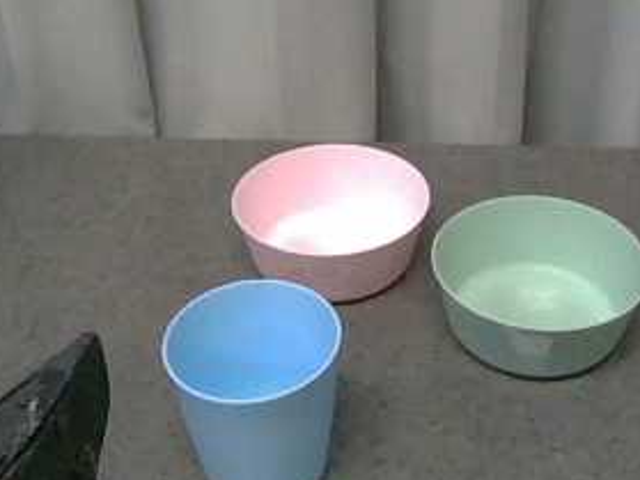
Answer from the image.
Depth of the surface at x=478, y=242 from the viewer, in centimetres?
Its depth is about 54.4 centimetres.
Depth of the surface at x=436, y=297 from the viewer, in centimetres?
Maybe 54.4 centimetres.
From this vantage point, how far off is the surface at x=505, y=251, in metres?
0.552 metres or so.
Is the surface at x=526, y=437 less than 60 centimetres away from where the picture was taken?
Yes.
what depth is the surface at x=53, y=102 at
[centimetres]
Around 70.5 centimetres.
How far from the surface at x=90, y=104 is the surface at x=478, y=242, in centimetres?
It's about 33.1 centimetres.
